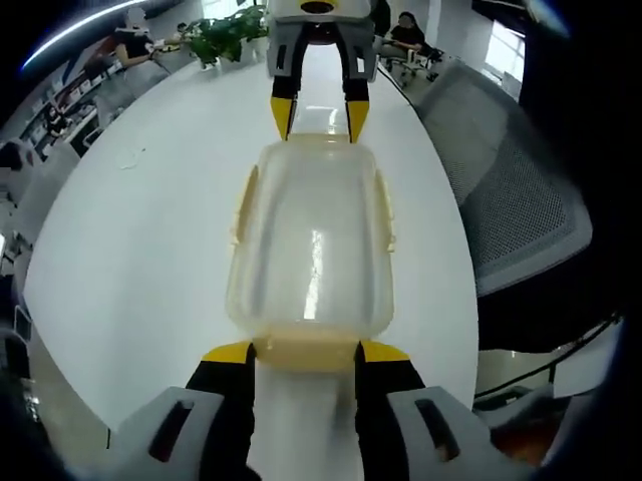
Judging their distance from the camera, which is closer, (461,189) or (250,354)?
(250,354)

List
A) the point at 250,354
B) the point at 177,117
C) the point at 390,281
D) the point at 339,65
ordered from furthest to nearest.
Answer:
the point at 339,65, the point at 177,117, the point at 390,281, the point at 250,354

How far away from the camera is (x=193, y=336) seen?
171mm

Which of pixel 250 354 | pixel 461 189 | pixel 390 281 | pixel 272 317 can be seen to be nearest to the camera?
pixel 250 354

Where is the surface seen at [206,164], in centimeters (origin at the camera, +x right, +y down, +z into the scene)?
(-16.7, -12.1, 28.3)

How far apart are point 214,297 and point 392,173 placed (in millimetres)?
265

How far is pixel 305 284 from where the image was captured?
0.185 meters

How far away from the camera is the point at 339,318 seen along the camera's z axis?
171 millimetres

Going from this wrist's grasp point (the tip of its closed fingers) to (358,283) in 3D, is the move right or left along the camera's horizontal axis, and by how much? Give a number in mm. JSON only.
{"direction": "right", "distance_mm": 42}

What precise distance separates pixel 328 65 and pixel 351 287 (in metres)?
0.721

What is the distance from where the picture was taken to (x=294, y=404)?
14.5 cm

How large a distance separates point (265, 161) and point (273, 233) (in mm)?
105

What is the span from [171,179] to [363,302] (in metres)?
0.326

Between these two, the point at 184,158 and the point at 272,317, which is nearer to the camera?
the point at 272,317

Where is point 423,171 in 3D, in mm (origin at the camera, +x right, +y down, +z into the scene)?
(160, -104, 270)

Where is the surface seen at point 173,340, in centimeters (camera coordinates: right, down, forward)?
(-14.6, 10.1, 16.7)

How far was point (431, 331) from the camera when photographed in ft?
0.561

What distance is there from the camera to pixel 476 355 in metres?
0.152

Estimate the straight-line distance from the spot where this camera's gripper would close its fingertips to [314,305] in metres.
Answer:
0.053

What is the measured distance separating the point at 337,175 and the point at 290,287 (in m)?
0.136

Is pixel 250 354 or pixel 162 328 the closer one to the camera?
pixel 250 354

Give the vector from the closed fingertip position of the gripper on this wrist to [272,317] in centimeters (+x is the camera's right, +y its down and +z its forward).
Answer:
(-3.3, 1.3, 4.6)

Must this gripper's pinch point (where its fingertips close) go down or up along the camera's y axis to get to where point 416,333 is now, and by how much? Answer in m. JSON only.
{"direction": "down", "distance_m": 0.035}

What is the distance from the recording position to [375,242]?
0.202m

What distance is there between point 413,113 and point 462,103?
0.122 metres

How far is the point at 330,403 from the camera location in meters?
0.145

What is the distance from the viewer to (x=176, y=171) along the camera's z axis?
0.925 ft
